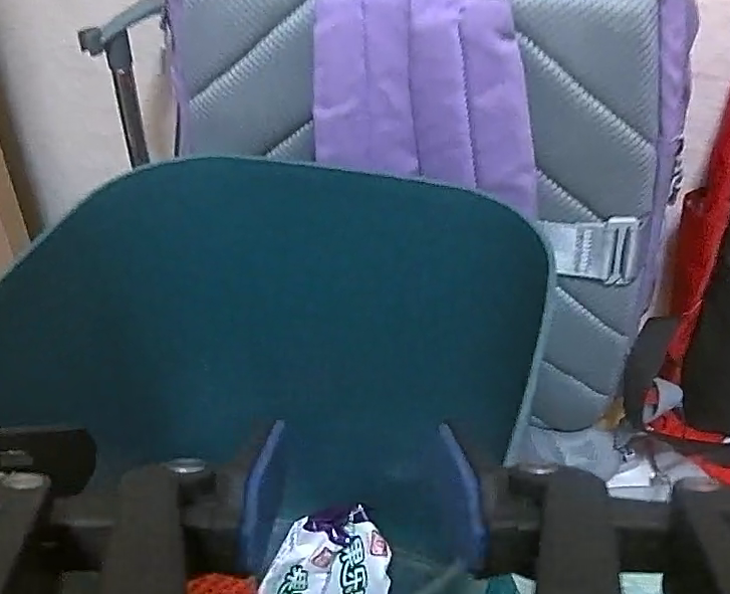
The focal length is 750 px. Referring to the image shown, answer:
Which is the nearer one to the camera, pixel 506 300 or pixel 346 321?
pixel 506 300

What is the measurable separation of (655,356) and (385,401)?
0.204 m

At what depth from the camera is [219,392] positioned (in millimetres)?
438

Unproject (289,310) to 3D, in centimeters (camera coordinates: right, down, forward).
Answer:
(-4.1, 0.7, 40.4)

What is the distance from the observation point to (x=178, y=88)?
0.448m

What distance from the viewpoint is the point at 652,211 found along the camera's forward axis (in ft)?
1.357

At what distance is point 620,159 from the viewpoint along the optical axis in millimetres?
387

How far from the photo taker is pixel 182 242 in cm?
38.5

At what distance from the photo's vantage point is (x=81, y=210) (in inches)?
13.20

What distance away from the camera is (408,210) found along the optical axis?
0.349 metres

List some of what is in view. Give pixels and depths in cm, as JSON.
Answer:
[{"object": "bin", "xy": [278, 301], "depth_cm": 40.2}]

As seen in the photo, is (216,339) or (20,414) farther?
(216,339)

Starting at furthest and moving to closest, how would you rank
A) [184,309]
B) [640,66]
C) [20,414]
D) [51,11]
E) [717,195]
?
1. [51,11]
2. [717,195]
3. [184,309]
4. [640,66]
5. [20,414]

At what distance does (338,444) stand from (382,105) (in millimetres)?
203

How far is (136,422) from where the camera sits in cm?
40.1

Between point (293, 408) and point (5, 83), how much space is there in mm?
534

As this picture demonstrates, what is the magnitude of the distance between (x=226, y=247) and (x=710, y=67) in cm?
37.1

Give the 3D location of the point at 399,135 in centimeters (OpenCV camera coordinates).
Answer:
(1.8, -8.7, 39.5)
